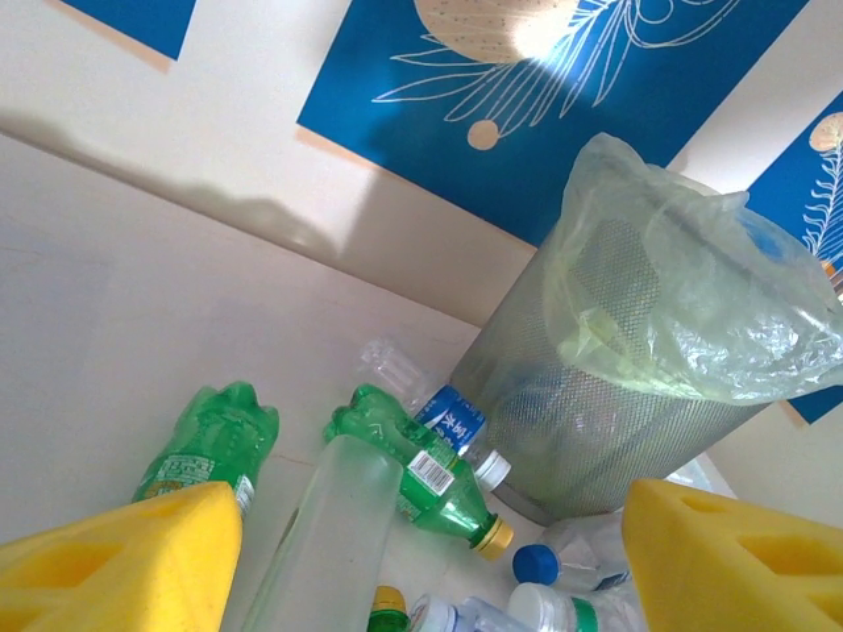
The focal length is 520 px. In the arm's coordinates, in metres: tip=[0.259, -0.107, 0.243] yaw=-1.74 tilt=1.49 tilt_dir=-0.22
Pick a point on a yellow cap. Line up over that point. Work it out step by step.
Yellow cap: pixel (494, 539)
Going straight down, the gripper lands: below the picture
Offset right in the picture ~ 0.173 m
Offset up in the picture ~ 0.173 m
Picture right, in the arm's axes = (cos(yaw), sin(yaw)) = (cos(-1.74), sin(-1.74)) = (-0.168, -0.986)
Picture up, in the arm's axes = (-sin(yaw), cos(yaw)) = (0.986, -0.168)
Move = offset right * picture right + offset up * picture up = 0.173 * (-0.168, -0.986) + 0.173 * (0.986, -0.168) = (0.142, -0.200) m
Goal = tip + move = (0.259, -0.107) + (0.142, -0.200) = (0.401, -0.307) m
Distance to move = sqrt(0.142**2 + (-0.200)**2) = 0.245 m
Already lined up (within 0.02 m)? 0.245 >= 0.02, so no
